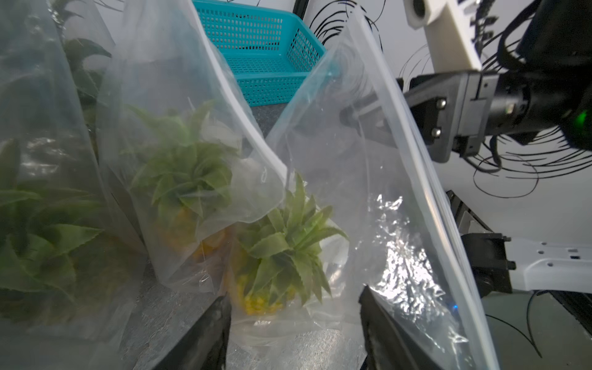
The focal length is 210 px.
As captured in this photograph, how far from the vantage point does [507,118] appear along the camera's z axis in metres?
0.194

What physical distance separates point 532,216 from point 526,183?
93 mm

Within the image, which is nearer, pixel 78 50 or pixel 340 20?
pixel 78 50

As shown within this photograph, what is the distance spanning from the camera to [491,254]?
0.340 meters

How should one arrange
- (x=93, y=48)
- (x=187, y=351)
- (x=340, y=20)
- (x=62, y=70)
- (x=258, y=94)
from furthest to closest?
(x=340, y=20), (x=258, y=94), (x=93, y=48), (x=62, y=70), (x=187, y=351)

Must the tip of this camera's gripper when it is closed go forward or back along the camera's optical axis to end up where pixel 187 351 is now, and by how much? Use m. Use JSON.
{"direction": "back", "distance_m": 0.033}

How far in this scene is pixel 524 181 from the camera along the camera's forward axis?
1.713 ft

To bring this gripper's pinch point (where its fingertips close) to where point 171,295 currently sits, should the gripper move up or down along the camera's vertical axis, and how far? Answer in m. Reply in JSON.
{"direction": "down", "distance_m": 0.091}

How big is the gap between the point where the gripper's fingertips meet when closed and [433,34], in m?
0.231

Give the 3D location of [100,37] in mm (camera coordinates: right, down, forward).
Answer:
(-180, -130, 192)

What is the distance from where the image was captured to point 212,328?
2.91 inches

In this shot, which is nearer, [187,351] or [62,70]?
[187,351]

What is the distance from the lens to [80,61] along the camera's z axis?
164 mm

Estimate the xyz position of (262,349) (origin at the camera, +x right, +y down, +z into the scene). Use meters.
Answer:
(-0.045, 0.217, 0.295)

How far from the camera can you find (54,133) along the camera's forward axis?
155 mm

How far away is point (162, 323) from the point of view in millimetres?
271

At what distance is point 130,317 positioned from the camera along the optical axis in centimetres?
26.3

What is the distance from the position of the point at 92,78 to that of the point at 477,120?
32.1cm

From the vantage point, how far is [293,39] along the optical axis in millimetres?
632

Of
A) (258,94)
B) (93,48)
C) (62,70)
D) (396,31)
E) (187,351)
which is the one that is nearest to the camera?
(187,351)

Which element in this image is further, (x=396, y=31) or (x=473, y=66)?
(x=396, y=31)

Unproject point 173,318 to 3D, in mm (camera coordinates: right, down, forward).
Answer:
(-162, 165, 277)

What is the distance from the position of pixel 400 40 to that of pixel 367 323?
0.688 m

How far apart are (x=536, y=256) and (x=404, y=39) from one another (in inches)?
20.99

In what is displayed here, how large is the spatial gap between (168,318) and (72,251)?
160mm

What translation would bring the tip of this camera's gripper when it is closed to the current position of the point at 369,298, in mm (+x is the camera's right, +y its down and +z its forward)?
(31, -7, -9)

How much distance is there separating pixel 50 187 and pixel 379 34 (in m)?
0.729
